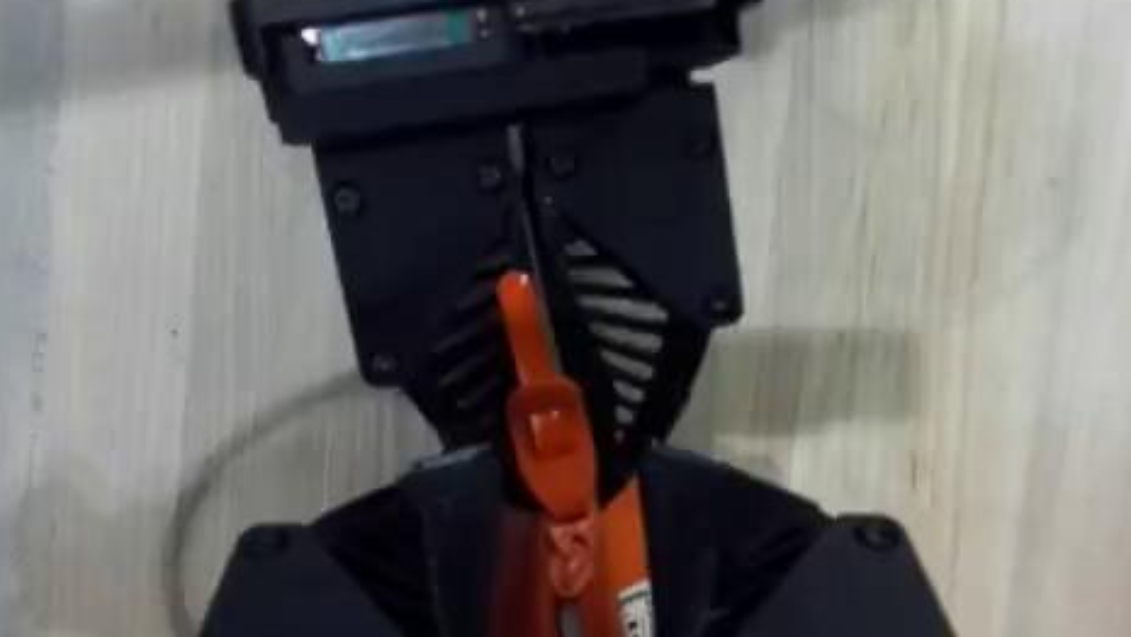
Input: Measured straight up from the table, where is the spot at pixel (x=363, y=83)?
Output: Measured up from the table, the spot at pixel (x=363, y=83) is at 11.5 cm.
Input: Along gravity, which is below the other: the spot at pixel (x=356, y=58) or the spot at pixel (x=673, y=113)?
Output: Of the spot at pixel (x=356, y=58) and the spot at pixel (x=673, y=113), the spot at pixel (x=673, y=113) is lower.
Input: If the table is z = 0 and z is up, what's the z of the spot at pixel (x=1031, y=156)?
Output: Relative to the table, the height of the spot at pixel (x=1031, y=156) is 0.0 cm.
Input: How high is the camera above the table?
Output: The lens's height over the table is 28.6 cm.
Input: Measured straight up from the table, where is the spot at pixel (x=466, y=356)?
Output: Relative to the table, the height of the spot at pixel (x=466, y=356) is 8.9 cm.
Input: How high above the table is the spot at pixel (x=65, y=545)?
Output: Measured up from the table, the spot at pixel (x=65, y=545) is at 0.0 cm.
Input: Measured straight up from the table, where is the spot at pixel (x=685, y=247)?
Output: Relative to the table, the height of the spot at pixel (x=685, y=247) is 9.1 cm.
